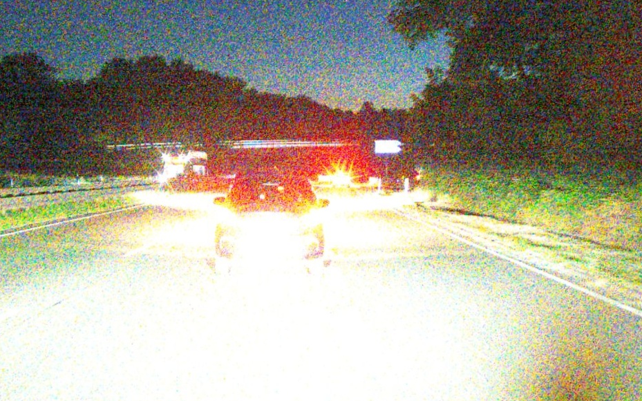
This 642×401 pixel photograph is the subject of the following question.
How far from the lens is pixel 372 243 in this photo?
25.1 meters

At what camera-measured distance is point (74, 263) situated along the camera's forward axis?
61.1 feet

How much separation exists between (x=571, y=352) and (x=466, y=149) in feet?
144

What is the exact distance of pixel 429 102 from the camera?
62223 mm

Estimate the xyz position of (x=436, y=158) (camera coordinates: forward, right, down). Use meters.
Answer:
(62.34, 6.41, -2.24)

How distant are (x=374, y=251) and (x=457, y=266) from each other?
12.6ft

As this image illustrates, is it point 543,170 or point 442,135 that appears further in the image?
point 442,135

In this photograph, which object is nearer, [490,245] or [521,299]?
[521,299]

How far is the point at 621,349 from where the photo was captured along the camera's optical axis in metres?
10.1

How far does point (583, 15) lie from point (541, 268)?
10.2 metres

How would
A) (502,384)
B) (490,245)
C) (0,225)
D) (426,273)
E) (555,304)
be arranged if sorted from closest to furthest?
1. (502,384)
2. (555,304)
3. (426,273)
4. (490,245)
5. (0,225)

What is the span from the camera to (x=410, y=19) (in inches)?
1928

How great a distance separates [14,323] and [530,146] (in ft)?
81.5

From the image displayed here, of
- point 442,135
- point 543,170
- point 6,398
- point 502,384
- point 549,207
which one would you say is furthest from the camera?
point 442,135

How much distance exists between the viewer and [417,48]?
49.0 metres

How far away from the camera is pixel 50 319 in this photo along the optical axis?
1150cm

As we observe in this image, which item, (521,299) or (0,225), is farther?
(0,225)

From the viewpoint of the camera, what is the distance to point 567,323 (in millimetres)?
11785

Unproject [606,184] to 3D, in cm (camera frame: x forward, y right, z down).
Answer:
(2778, 704, -37)

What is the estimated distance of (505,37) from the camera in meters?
37.2

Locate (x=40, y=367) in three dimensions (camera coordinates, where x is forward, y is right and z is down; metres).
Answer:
(8.79, -2.22, 1.26)

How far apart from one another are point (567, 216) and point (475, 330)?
18.0m

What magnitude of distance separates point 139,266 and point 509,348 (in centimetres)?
918
